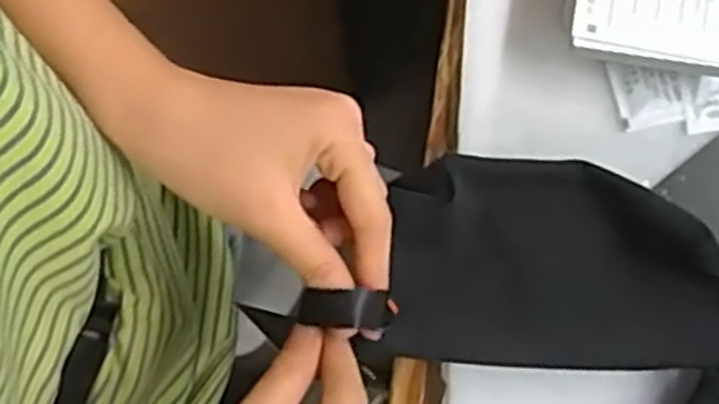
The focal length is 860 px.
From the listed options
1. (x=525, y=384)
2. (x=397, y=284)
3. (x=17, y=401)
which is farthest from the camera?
(x=525, y=384)

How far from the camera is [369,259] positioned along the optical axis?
1.102 feet

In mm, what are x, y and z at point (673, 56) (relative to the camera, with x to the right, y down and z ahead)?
(156, -73, 429)

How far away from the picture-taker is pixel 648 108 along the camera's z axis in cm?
46.2

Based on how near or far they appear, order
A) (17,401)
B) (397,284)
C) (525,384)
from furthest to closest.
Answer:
(525,384) > (397,284) > (17,401)

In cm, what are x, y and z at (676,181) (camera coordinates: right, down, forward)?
(16.8, -1.1, 45.9)

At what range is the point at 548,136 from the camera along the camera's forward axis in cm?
46.3

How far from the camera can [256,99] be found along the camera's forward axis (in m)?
0.335

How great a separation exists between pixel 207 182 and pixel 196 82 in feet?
0.142

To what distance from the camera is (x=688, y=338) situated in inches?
15.80

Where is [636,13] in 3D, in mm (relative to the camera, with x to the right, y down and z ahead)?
(141, -97, 437)

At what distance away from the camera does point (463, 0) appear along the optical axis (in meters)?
0.478

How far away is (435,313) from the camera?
359 mm

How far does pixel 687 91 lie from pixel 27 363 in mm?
351

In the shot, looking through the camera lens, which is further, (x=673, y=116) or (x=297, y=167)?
(x=673, y=116)

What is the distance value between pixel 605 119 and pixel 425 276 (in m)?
0.166

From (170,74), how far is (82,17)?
0.041 meters

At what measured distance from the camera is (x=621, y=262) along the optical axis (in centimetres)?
40.6

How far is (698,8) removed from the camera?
0.434 meters

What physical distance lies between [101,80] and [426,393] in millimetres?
231

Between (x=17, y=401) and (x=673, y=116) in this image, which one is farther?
(x=673, y=116)

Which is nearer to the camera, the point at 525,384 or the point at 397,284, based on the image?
the point at 397,284

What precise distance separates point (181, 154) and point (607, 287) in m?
0.208
